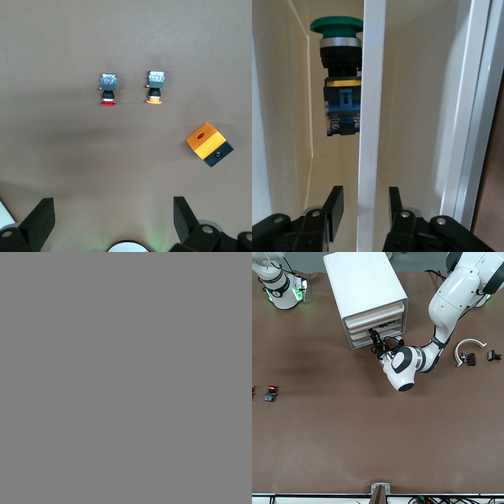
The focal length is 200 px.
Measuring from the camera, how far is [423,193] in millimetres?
202

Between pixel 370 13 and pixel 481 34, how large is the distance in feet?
0.249

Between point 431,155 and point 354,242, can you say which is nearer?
point 431,155

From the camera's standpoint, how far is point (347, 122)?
140 mm

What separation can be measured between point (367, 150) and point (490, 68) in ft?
0.318

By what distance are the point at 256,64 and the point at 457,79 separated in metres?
0.127

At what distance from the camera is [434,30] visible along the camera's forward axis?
0.593 feet

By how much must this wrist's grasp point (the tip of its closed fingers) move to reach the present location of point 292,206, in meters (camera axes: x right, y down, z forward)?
(-0.070, 0.012, 0.027)

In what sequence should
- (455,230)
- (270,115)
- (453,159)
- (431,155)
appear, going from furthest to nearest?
(431,155), (453,159), (270,115), (455,230)

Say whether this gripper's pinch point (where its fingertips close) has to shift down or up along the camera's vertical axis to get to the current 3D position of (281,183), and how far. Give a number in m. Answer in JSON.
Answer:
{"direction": "up", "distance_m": 0.021}

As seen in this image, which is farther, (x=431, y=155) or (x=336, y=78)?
(x=431, y=155)

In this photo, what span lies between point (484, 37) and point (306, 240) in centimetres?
15.4

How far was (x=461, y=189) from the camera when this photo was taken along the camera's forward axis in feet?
0.507

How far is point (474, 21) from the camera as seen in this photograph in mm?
131

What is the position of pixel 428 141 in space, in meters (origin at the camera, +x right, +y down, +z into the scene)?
(0.048, 0.015, 0.191)

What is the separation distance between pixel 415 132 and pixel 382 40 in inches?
5.13

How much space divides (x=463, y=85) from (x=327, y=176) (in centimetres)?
30.2

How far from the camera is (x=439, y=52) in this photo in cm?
17.3

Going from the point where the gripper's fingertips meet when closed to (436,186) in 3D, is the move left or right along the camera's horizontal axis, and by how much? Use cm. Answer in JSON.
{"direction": "right", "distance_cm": 6.1}

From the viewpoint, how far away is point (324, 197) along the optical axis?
314 millimetres

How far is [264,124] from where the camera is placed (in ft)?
0.382

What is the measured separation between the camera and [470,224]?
0.162m

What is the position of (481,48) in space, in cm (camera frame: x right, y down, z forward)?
(6.8, -5.1, 13.3)

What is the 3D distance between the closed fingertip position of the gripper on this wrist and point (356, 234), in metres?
0.094

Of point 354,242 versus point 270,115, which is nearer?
point 270,115

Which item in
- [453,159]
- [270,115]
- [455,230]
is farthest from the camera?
[453,159]

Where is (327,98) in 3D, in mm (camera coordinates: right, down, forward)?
(-33, -18, 134)
